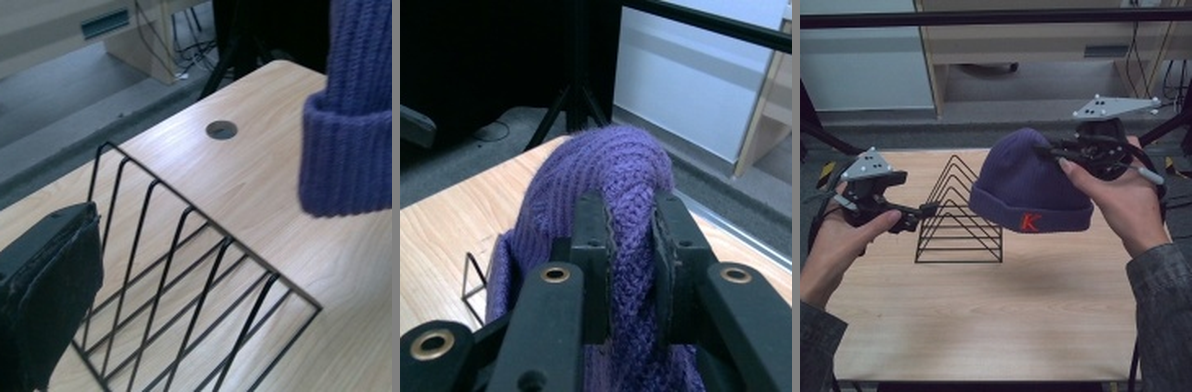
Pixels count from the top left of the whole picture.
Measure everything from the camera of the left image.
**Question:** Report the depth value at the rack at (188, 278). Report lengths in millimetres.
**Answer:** approx. 371 mm

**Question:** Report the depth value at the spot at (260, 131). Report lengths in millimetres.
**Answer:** approx. 536 mm

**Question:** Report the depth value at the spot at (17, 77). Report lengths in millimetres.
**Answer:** approx. 1929 mm

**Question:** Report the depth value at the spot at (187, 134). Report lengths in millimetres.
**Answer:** approx. 541 mm

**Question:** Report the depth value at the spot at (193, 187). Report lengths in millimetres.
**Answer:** approx. 465 mm

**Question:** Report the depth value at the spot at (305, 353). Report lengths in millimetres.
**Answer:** approx. 311 mm

